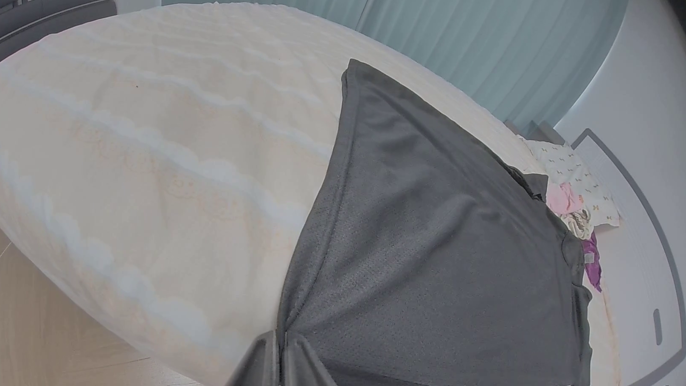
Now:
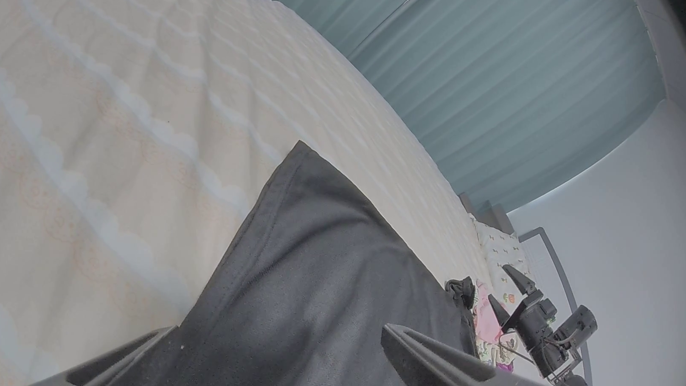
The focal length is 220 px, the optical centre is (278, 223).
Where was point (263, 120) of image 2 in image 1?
[324, 60]
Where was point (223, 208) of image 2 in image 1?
[328, 85]
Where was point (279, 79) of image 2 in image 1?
[319, 45]
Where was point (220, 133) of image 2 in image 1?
[307, 63]
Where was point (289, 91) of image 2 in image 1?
[329, 50]
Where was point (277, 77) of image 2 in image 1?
[317, 44]
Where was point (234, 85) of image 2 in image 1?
[298, 48]
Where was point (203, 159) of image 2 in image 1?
[307, 70]
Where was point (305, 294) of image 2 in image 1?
[388, 116]
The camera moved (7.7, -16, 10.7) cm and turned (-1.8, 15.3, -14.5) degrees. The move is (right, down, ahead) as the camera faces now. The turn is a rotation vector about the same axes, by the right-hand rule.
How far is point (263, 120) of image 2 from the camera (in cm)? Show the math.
Same point in image 1: (324, 60)
Lens distortion: too large to triangulate
Depth ≈ 22.5 cm
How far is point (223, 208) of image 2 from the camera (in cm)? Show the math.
Same point in image 1: (328, 85)
Lens distortion: too large to triangulate
Depth ≈ 15.2 cm
